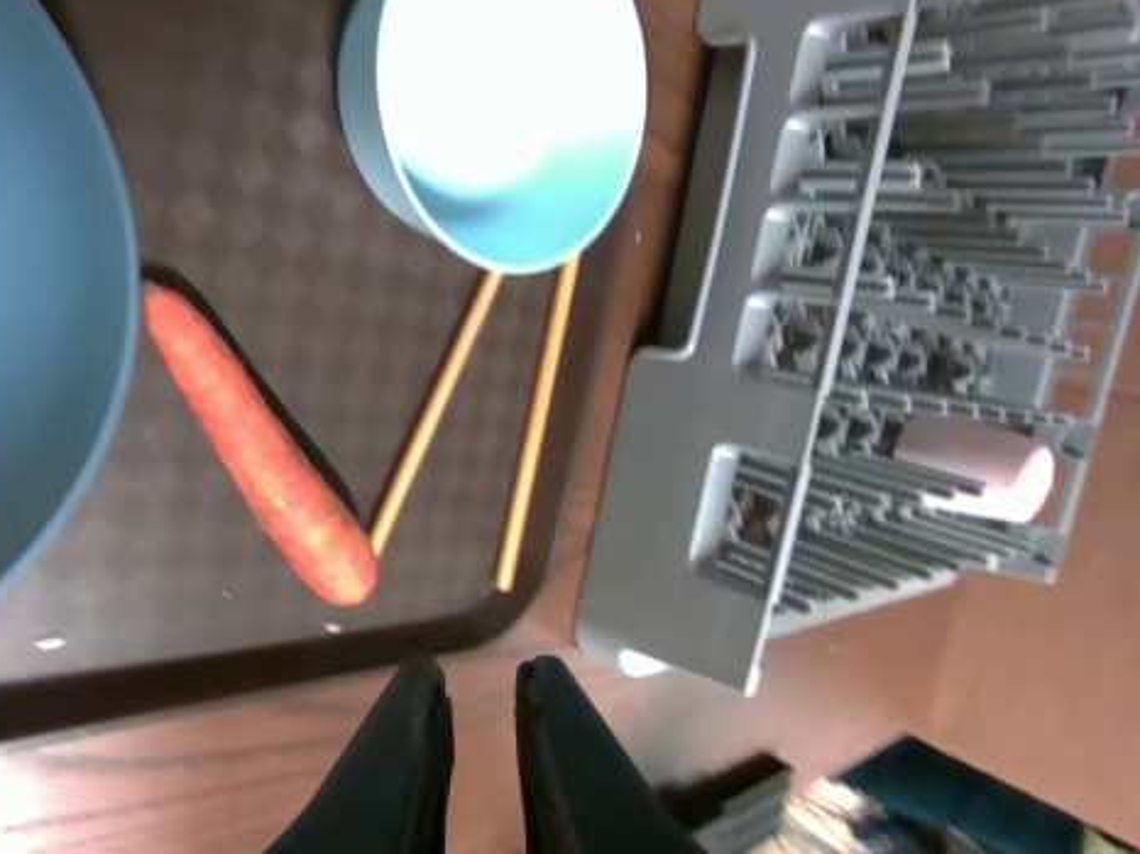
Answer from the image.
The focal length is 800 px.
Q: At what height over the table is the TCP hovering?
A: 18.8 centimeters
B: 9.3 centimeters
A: A
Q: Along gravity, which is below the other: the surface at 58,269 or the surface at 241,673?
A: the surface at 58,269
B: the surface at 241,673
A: B
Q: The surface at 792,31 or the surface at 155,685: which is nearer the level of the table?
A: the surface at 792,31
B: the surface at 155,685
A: B
